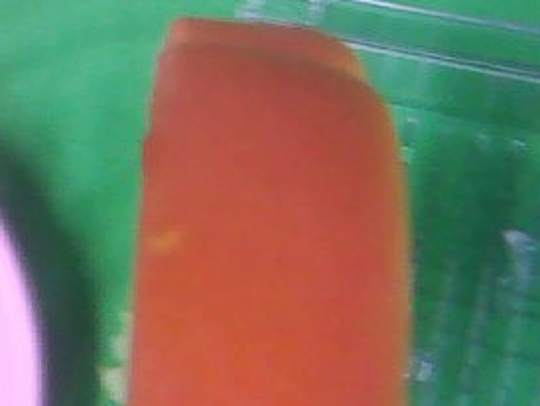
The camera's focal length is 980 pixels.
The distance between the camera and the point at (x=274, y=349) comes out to 2.6 in.
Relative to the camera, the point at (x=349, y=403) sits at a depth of 2.6 in.
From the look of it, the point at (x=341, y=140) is 2.9 in from the camera.
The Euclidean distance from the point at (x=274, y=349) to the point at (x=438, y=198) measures 9.7 in.
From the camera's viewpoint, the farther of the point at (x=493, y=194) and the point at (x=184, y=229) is the point at (x=493, y=194).
